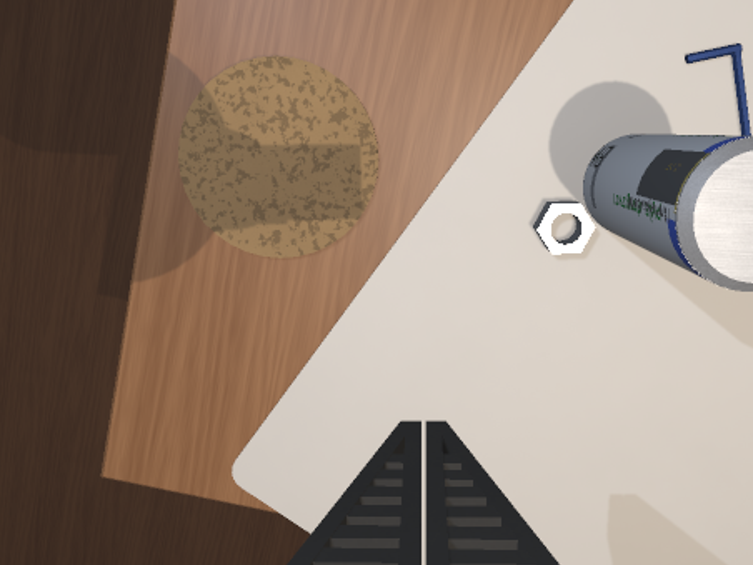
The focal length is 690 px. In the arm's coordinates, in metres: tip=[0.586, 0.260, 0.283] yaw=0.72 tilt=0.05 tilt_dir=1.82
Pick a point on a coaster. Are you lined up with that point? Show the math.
Coaster: pixel (279, 157)
Going straight down, the gripper lands at: (413, 255)
Offset right in the picture ≈ -0.070 m
Offset up in the picture ≈ 0.052 m
Picture right, in the arm's axes = (cos(yaw), sin(yaw)) = (cos(0.72), sin(0.72)) = (0.752, 0.659)
Picture up, in the arm's axes = (-sin(yaw), cos(yaw)) = (-0.659, 0.752)
Move = offset right * picture right + offset up * picture up = -0.070 * (0.752, 0.659) + 0.052 * (-0.659, 0.752) = (-0.087, -0.007) m
New position = tip + move = (0.586, 0.260) + (-0.087, -0.007) = (0.499, 0.253) m
Length of the move = sqrt((-0.087)^2 + (-0.007)^2) = 0.087 m
Lined up (within 0.02 m)? 0.087 >= 0.02, so no
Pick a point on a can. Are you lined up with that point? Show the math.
Can: pixel (715, 204)
Going straight down, the gripper lands at: (413, 255)
Offset right in the picture ≈ 0.099 m
Offset up in the picture ≈ 0.041 m
Picture right, in the arm's axes = (cos(yaw), sin(yaw)) = (cos(0.72), sin(0.72)) = (0.752, 0.659)
Picture up, in the arm's axes = (-sin(yaw), cos(yaw)) = (-0.659, 0.752)
Move = offset right * picture right + offset up * picture up = 0.099 * (0.752, 0.659) + 0.041 * (-0.659, 0.752) = (0.047, 0.096) m
New position = tip + move = (0.586, 0.260) + (0.047, 0.096) = (0.633, 0.356) m
Length of the move = sqrt(0.047^2 + 0.096^2) = 0.107 m
Lined up (within 0.02 m)? 0.107 >= 0.02, so no
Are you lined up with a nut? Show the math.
Nut: pixel (578, 234)
Going straight down, the gripper lands at: (413, 255)
Offset right in the picture ≈ 0.086 m
Offset up in the picture ≈ 0.011 m
Picture right, in the arm's axes = (cos(yaw), sin(yaw)) = (cos(0.72), sin(0.72)) = (0.752, 0.659)
Picture up, in the arm's axes = (-sin(yaw), cos(yaw)) = (-0.659, 0.752)
Move = offset right * picture right + offset up * picture up = 0.086 * (0.752, 0.659) + 0.011 * (-0.659, 0.752) = (0.057, 0.065) m
New position = tip + move = (0.586, 0.260) + (0.057, 0.065) = (0.643, 0.325) m
Length of the move = sqrt(0.057^2 + 0.065^2) = 0.086 m
Lined up (within 0.02 m)? 0.086 >= 0.02, so no
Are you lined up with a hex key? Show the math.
Hex key: pixel (737, 72)
Going straight down, the gripper lands at: (413, 255)
Offset right in the picture ≈ 0.164 m
Offset up in the picture ≈ 0.093 m
Picture right, in the arm's axes = (cos(yaw), sin(yaw)) = (cos(0.72), sin(0.72)) = (0.752, 0.659)
Picture up, in the arm's axes = (-sin(yaw), cos(yaw)) = (-0.659, 0.752)
Move = offset right * picture right + offset up * picture up = 0.164 * (0.752, 0.659) + 0.093 * (-0.659, 0.752) = (0.062, 0.178) m
New position = tip + move = (0.586, 0.260) + (0.062, 0.178) = (0.648, 0.438) m
Length of the move = sqrt(0.062^2 + 0.178^2) = 0.188 m
Lined up (within 0.02 m)? 0.188 >= 0.02, so no
